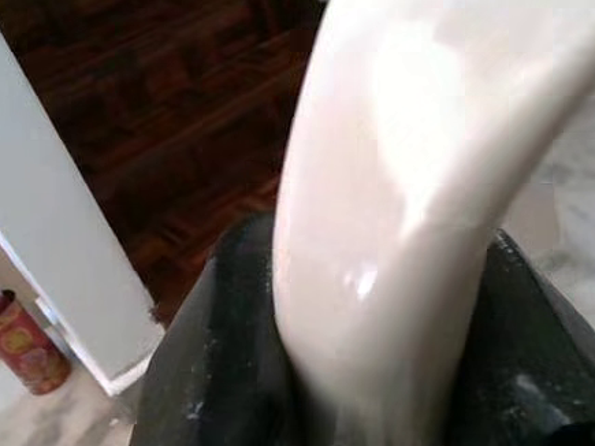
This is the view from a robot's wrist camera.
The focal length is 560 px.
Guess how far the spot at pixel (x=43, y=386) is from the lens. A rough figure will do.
113 centimetres
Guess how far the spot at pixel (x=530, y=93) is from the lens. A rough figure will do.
7 centimetres
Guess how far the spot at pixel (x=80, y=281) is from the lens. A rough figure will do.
89 centimetres
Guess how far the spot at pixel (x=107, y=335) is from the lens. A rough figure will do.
95 centimetres
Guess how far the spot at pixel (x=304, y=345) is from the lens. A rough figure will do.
6 centimetres
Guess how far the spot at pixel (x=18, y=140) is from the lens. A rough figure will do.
79 centimetres
